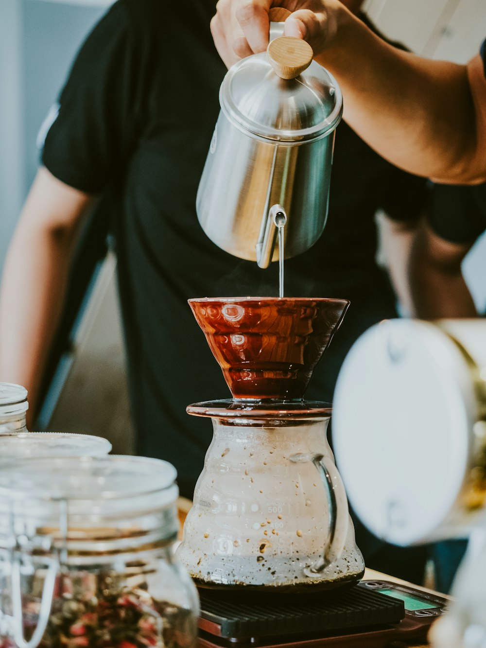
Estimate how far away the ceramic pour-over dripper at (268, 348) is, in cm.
95.7
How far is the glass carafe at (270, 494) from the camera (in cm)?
94.4
